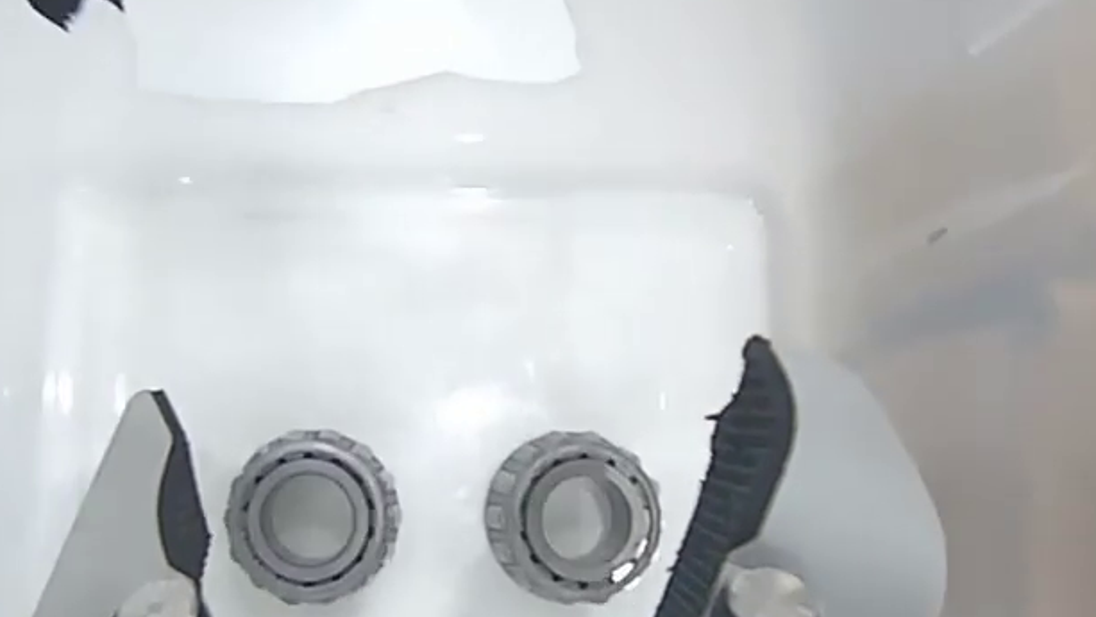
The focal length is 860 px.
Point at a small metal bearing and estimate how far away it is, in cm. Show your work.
Position in the image: (569, 507)
Edge pixels: (485, 517), (658, 517)
Span in the image = 658 − 485 = 173 px
Physical span ≈ 3.8 cm
Distance from the camera = focal length × physical span / span in the image = 860 × 3.8 / 173 = 18.9 cm
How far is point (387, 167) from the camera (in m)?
0.20
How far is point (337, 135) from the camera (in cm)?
18.9
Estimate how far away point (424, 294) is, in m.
0.20
